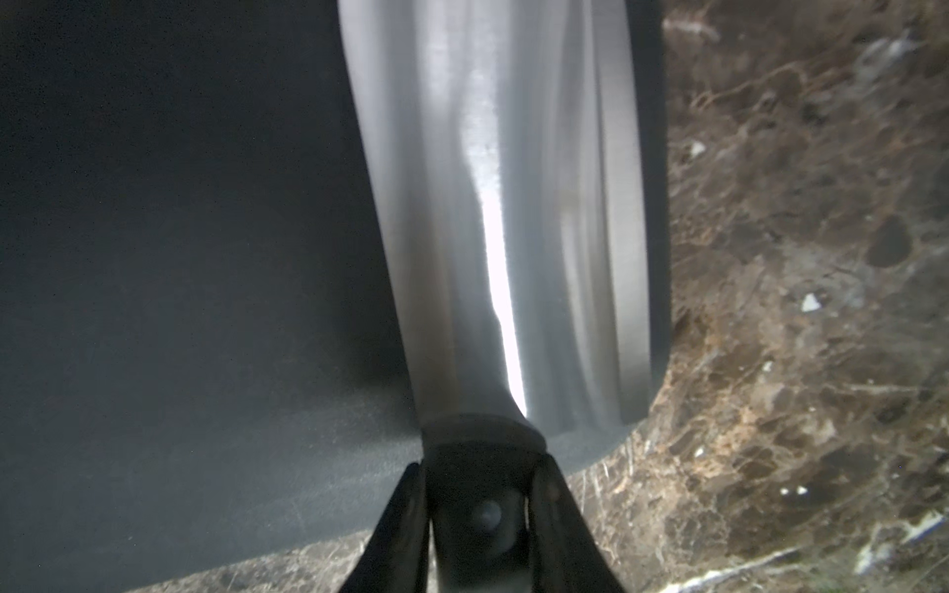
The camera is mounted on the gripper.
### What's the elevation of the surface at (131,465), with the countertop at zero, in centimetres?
0.0 centimetres.

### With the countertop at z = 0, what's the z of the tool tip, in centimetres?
2.2 centimetres.

